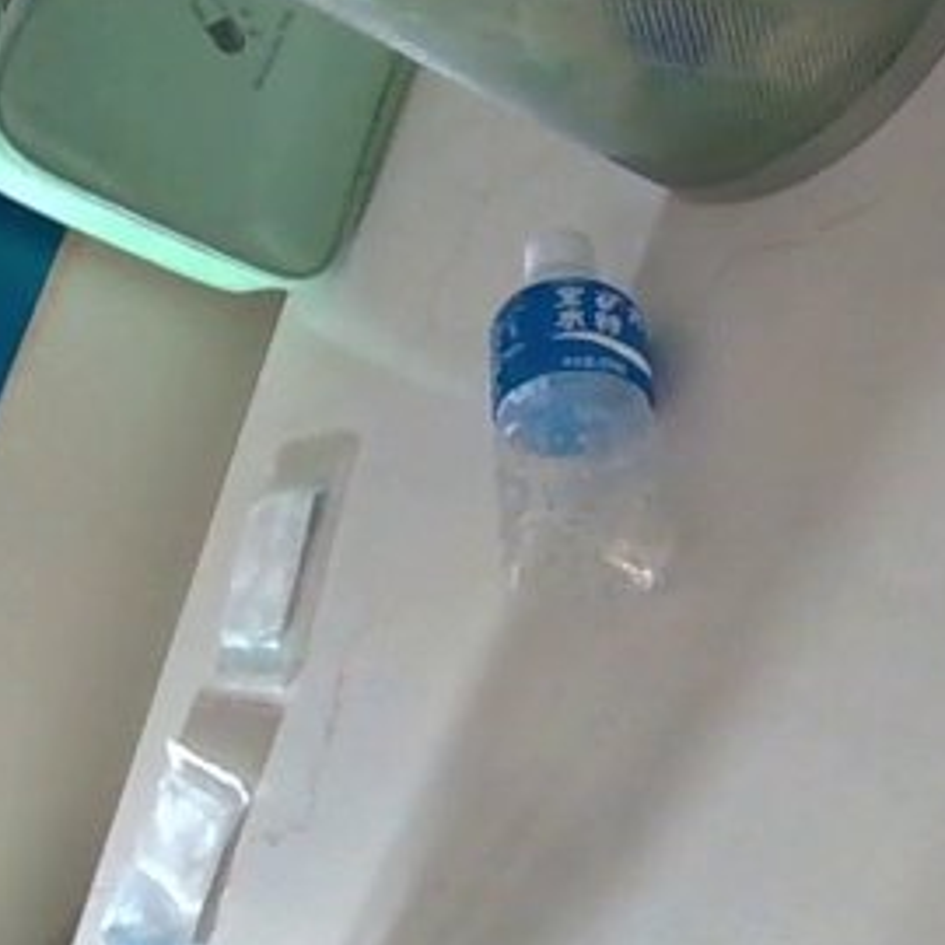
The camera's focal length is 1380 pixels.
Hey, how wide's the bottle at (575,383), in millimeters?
Probably around 61 mm.
